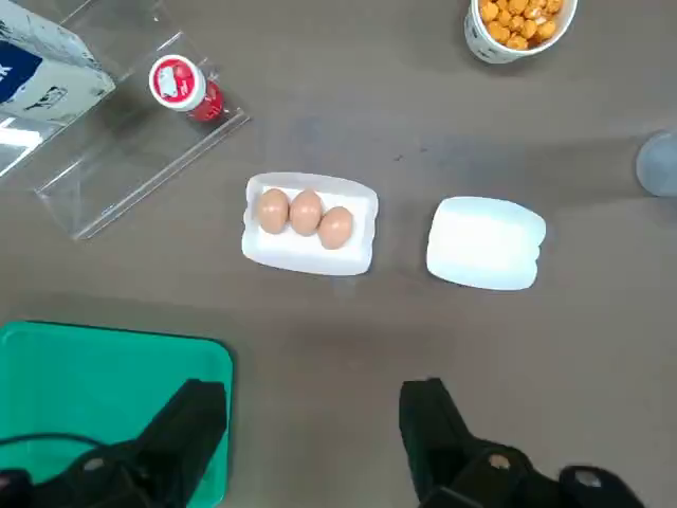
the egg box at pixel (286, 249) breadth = 7.0 in
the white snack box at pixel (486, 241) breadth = 6.0 in
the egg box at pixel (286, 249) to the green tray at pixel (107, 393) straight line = 13.8 in
